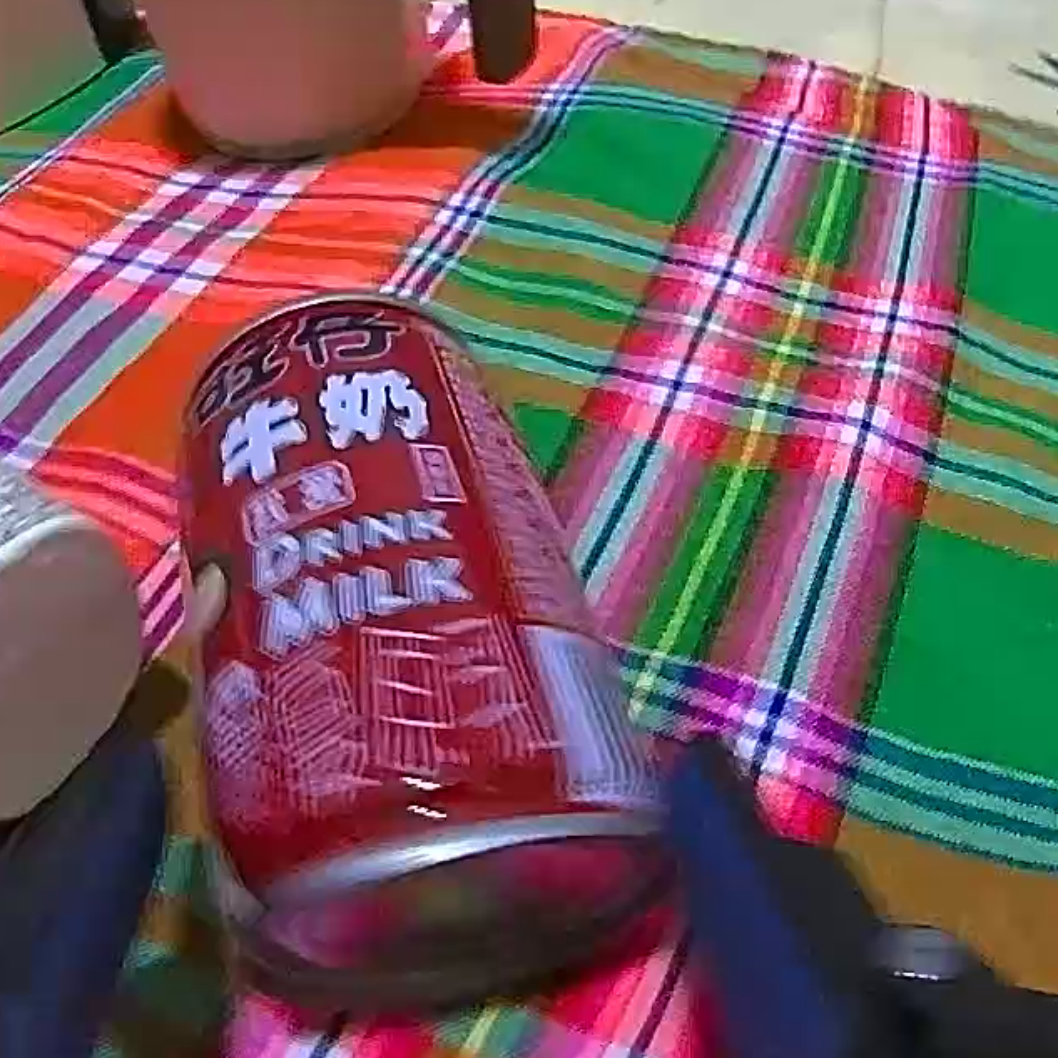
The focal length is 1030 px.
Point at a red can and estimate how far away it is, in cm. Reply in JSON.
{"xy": [418, 744], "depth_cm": 10.3}
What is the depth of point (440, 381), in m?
0.144
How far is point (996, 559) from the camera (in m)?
0.158
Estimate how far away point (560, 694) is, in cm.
10.9
